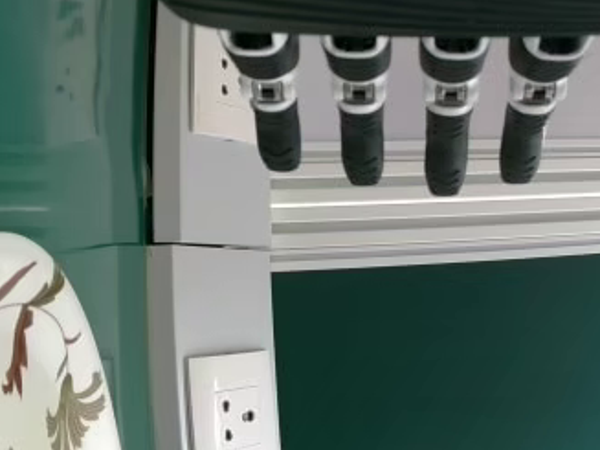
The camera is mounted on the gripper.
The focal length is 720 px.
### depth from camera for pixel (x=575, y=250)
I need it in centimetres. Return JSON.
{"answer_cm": 48.0}

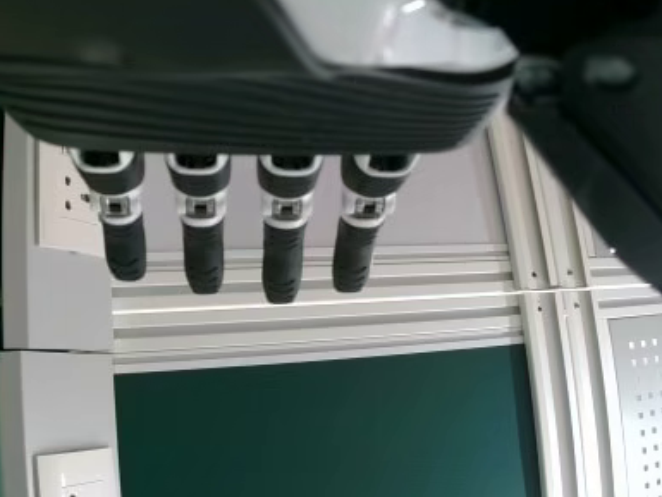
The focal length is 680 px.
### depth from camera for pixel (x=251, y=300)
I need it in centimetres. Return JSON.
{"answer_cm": 49.7}

